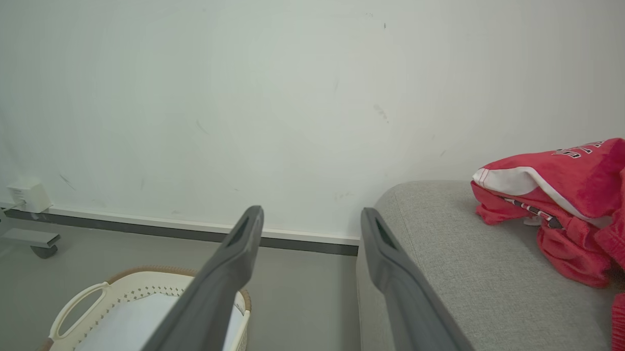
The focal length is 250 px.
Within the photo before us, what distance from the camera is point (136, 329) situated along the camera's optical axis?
443 millimetres

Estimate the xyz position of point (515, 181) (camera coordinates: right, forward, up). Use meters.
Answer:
(0.234, 0.280, -0.006)

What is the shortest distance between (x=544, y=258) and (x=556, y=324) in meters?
0.086

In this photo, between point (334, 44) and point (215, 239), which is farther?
point (215, 239)

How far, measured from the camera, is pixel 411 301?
0.063m

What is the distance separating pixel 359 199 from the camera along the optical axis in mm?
658

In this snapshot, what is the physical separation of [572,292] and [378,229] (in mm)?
276

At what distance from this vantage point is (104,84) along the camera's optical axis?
59.7 cm

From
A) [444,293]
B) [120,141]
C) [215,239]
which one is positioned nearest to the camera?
[444,293]

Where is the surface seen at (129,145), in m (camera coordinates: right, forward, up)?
(-0.486, 0.662, 0.079)

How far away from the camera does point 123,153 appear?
67.3 cm

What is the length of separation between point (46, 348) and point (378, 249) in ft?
1.796

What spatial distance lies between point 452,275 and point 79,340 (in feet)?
1.952

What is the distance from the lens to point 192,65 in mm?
561

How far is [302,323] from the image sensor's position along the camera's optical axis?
1.789 feet

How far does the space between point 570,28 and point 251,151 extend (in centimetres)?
69.6

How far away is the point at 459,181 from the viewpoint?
1.473 ft

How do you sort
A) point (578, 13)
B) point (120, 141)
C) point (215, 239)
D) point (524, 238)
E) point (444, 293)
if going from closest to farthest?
point (444, 293)
point (524, 238)
point (578, 13)
point (120, 141)
point (215, 239)

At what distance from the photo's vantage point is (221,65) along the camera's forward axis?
0.554m

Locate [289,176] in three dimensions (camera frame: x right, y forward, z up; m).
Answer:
(-0.061, 0.651, -0.004)

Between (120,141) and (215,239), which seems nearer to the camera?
(120,141)

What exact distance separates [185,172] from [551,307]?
74.8 cm

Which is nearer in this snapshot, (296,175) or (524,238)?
(524,238)
